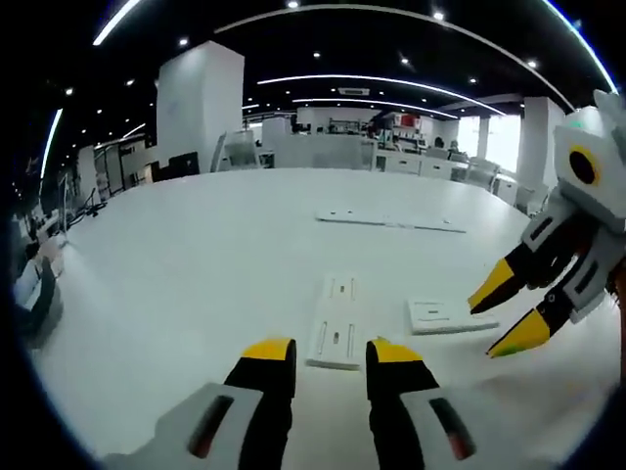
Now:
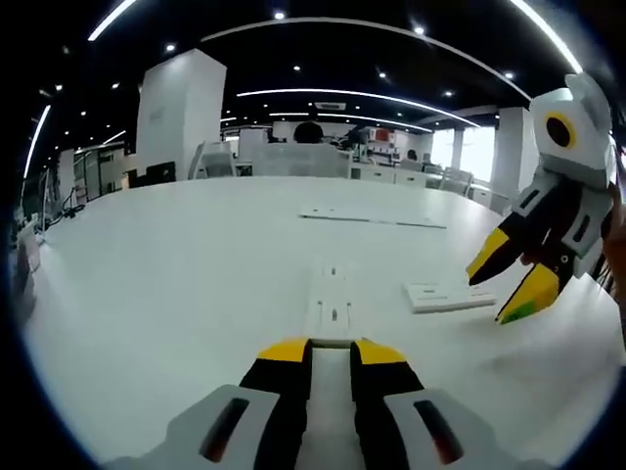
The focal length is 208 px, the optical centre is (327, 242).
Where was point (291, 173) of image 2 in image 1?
[314, 164]
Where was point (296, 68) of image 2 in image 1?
[316, 54]
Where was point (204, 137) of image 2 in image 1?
[226, 127]
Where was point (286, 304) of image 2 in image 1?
[293, 320]
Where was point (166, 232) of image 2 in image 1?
[186, 236]
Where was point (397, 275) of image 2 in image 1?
[404, 292]
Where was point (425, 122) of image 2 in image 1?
[451, 109]
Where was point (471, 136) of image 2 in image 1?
[497, 124]
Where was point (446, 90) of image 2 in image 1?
[470, 77]
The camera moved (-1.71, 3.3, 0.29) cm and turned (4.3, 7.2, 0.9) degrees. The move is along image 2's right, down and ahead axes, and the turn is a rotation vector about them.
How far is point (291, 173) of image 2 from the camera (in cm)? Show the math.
Same point in image 1: (314, 164)
Lens distortion: small
Without the rotation = (314, 164) rotated by (-4.3, -7.2, -0.9) degrees = (287, 181)
Shift in y = 181 - 173 = 8 px, too small to triangulate
Depth by eye ≈ 106.0 cm
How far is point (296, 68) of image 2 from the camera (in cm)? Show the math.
Same point in image 1: (316, 54)
Lens distortion: too large to triangulate
Depth by eye ≈ 298.2 cm
